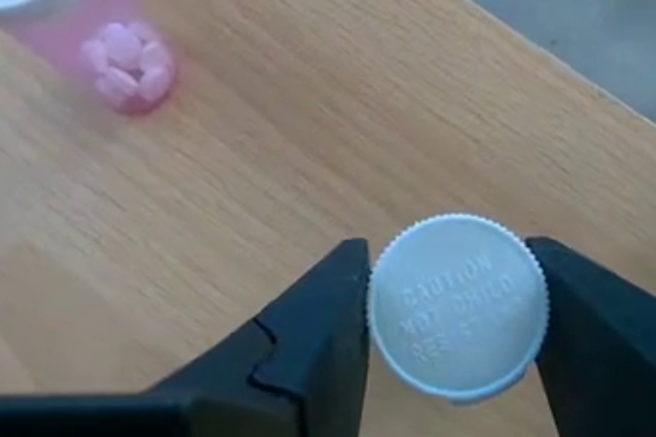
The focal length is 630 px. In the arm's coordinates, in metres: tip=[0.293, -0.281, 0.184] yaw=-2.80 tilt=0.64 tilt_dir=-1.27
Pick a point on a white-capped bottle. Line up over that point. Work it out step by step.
White-capped bottle: pixel (457, 304)
Spot straight below the gripper: (459, 262)
Error right in the picture ~ -0.003 m
Error up in the picture ~ -0.008 m
Picture right, in the arm's axes = (cos(yaw), sin(yaw)) = (cos(-2.80), sin(-2.80)) = (-0.942, -0.335)
Picture up, in the arm's axes = (-sin(yaw), cos(yaw)) = (0.335, -0.942)
Move = error right * picture right + error up * picture up = -0.003 * (-0.942, -0.335) + (-0.008) * (0.335, -0.942) = (0.000, 0.009) m
New position = tip + move = (0.293, -0.281) + (0.000, 0.009) = (0.293, -0.272) m
Length of the move = sqrt(0.000**2 + 0.009**2) = 0.009 m
Lined up before the move (within 0.02 m)? 0.009 < 0.02, so yes
